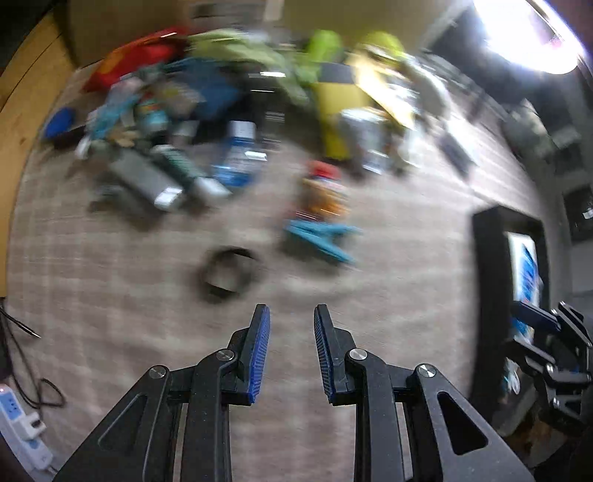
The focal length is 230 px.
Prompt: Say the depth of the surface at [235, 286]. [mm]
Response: Its depth is about 136 millimeters.

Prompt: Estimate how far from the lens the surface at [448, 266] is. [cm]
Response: Around 18.2 centimeters.

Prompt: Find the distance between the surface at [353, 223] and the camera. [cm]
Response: It's about 16.1 centimeters away.

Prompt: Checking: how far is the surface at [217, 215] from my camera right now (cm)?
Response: Looks like 13.9 centimeters.

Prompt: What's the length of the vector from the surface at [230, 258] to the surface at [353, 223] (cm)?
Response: About 9.0 centimeters apart.

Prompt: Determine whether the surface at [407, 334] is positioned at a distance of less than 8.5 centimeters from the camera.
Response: No.

